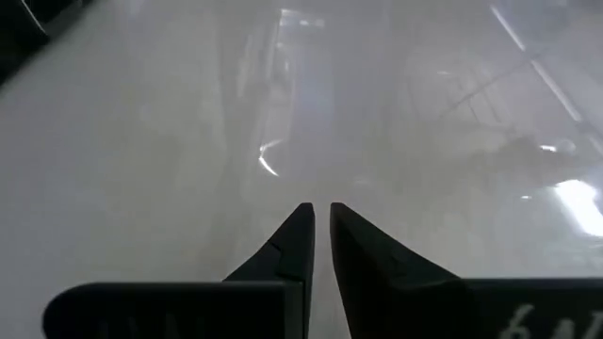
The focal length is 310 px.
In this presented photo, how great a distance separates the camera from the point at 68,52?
0.593 ft

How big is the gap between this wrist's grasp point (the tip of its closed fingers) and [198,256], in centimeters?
5.2

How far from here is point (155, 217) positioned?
122 mm

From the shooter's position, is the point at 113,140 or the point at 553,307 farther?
the point at 113,140

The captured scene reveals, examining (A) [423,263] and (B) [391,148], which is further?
(B) [391,148]

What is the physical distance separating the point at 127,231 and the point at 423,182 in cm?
13.1

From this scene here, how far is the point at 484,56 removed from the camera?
0.231m

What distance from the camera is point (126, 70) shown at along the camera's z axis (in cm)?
17.4

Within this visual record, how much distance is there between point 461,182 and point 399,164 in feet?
0.103

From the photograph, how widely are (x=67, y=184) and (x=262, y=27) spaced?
0.515ft

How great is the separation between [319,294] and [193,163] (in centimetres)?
7.9

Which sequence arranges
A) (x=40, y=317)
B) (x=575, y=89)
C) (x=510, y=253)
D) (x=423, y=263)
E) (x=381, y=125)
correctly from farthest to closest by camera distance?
(x=575, y=89) > (x=381, y=125) > (x=510, y=253) > (x=40, y=317) > (x=423, y=263)

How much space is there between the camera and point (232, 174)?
0.139 metres

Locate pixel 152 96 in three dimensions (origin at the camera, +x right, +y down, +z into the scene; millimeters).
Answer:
(-80, -39, 163)

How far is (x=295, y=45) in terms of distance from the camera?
20.9cm

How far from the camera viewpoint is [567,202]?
15.3 centimetres

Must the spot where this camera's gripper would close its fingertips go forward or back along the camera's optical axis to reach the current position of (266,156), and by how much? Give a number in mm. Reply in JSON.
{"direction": "forward", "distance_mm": 38}

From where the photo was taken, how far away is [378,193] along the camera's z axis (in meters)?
0.141

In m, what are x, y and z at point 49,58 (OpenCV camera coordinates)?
(-0.146, -0.064, 0.175)

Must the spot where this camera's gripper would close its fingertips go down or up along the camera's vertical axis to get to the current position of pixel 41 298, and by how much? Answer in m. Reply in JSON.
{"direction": "down", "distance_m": 0.024}

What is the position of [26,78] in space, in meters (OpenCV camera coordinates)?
(-0.148, -0.049, 0.163)

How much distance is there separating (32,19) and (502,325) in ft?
0.780

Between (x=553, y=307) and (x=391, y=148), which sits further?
(x=391, y=148)

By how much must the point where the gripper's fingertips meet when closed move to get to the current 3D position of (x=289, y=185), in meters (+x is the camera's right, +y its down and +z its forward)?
(-0.016, -0.011, 0.030)

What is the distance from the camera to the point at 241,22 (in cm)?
22.0

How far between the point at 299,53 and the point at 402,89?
72mm

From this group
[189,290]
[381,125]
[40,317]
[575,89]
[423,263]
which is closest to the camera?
[189,290]
